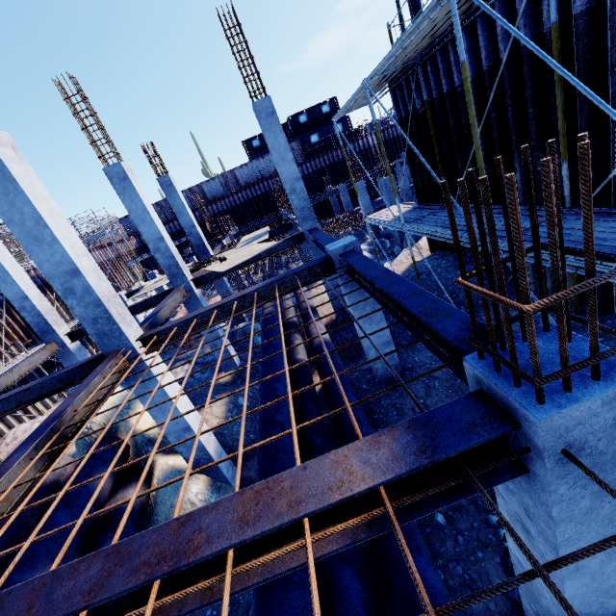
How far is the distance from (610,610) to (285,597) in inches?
105

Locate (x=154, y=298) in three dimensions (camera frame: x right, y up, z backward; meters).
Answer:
(-5.59, 0.33, -11.21)

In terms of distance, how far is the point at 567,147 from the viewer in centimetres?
547

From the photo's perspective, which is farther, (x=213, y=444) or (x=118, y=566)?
(x=213, y=444)

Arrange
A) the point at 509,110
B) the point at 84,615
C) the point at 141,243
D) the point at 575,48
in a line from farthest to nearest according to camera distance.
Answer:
the point at 141,243, the point at 509,110, the point at 575,48, the point at 84,615

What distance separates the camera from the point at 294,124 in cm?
3575

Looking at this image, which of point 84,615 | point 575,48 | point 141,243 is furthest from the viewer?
point 141,243

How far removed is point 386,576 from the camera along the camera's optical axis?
3.57 meters

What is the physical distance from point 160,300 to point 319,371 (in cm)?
686

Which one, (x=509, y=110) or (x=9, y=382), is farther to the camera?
(x=9, y=382)

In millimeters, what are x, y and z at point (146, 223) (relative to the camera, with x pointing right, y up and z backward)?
(-5283, 2760, -10094)

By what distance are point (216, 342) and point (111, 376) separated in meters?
6.08

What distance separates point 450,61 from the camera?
734 centimetres

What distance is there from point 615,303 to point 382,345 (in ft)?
14.2

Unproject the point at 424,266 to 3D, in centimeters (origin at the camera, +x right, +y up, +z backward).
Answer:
(403, 144, -1062)

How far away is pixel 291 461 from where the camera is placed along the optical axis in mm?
4816

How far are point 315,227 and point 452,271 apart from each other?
4.68 m

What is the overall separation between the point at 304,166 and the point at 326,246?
1170 inches

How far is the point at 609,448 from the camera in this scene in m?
1.58

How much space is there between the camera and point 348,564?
3.82 m

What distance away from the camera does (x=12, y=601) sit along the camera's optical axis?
1.87 metres

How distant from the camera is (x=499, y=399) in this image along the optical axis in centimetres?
175
